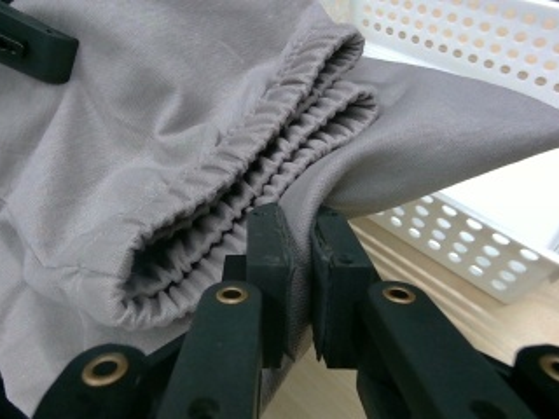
Question: How far away from the viewer does point 193,247 sit?
Answer: 120 mm

Question: point 149,313 or point 414,231 nearer to camera
Answer: point 149,313

Question: How much more distant than point 484,384 is point 524,79?
Answer: 294 mm

Question: Give me the range from the camera to point 329,276.
Answer: 75 mm

Question: Please give distance of point 114,210 from point 414,231.
Answer: 201 mm

Question: Compute the depth of point 114,210 in camera coordinates.
Answer: 165 mm

Question: Now find how far point 484,384 is from point 149,313.
Answer: 87 mm

Question: What's the as-the-crow-flies distance from point 329,276 to point 193,247?
Answer: 58 mm

